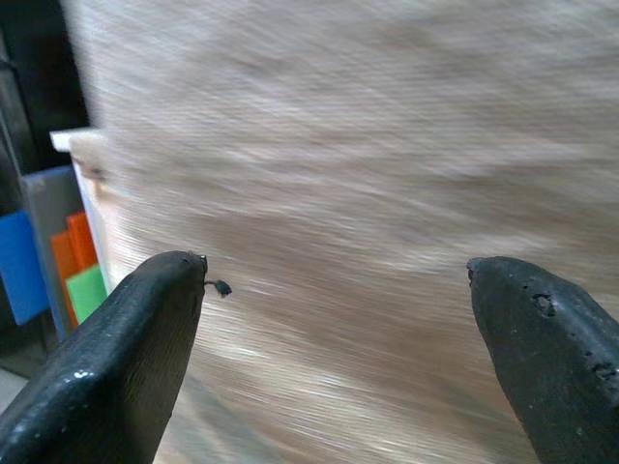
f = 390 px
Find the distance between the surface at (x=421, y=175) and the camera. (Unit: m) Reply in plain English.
Looks like 0.103 meters.
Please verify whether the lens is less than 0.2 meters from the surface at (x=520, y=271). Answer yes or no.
Yes.
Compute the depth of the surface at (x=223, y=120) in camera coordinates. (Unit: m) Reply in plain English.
About 0.123 meters.
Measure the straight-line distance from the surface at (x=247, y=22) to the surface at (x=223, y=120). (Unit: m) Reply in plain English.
Looks like 0.029 meters.
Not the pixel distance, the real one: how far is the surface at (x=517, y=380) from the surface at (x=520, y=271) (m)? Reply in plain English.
0.023 meters or so.
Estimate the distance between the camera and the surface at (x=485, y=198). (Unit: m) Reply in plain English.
The depth is 0.100 meters.
